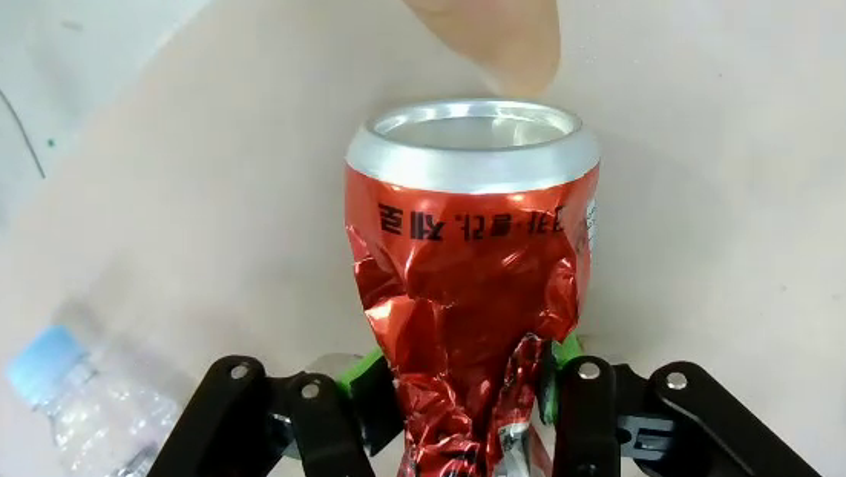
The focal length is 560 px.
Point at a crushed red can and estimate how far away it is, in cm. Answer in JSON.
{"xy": [471, 194], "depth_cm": 10.1}
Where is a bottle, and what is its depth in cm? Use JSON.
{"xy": [112, 424], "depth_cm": 14.2}
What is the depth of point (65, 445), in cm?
13.4
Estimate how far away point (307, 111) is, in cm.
14.9
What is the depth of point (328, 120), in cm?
14.9
